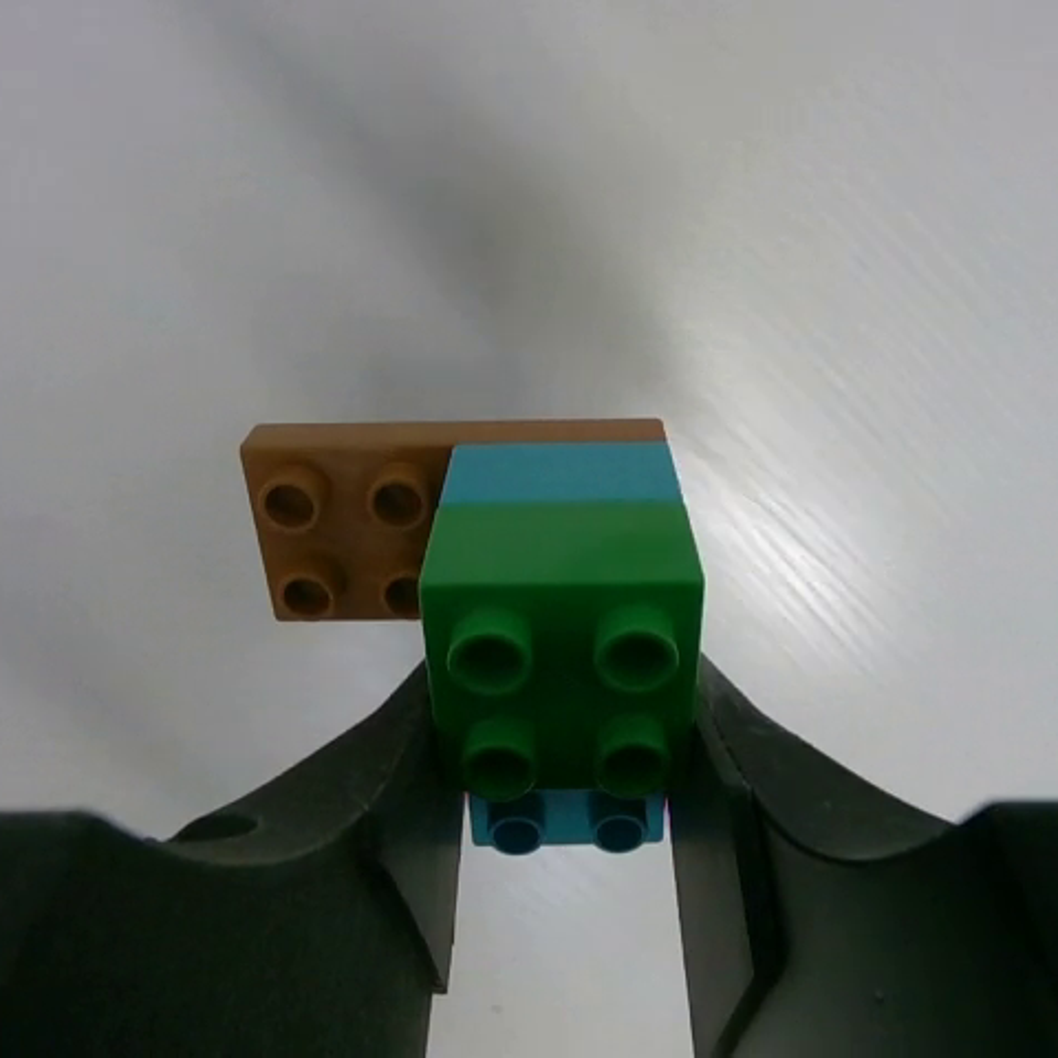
**Give me the width of the green lego at 563,607, please. Measure in cm. Round it. Digits only.**
3

**How far into the scene is the green lego at 563,607, counting from the camera in cm? Round it. Digits only.**
10

